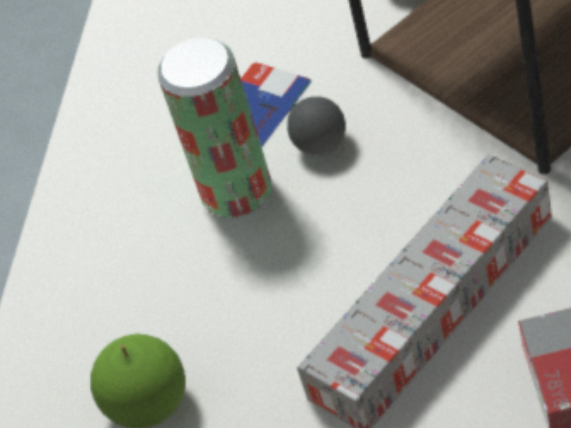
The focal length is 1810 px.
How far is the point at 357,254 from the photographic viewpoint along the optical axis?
4.099ft

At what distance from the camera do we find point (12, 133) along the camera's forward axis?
2.455 meters

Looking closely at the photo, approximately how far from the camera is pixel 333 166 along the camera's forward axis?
1.308 metres

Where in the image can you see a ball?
(316,125)

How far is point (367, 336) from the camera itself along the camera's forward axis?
115.2 cm

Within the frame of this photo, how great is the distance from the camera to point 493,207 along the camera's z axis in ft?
3.942

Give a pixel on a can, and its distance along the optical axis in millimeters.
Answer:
(215, 127), 1219 millimeters

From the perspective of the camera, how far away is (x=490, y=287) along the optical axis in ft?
3.953
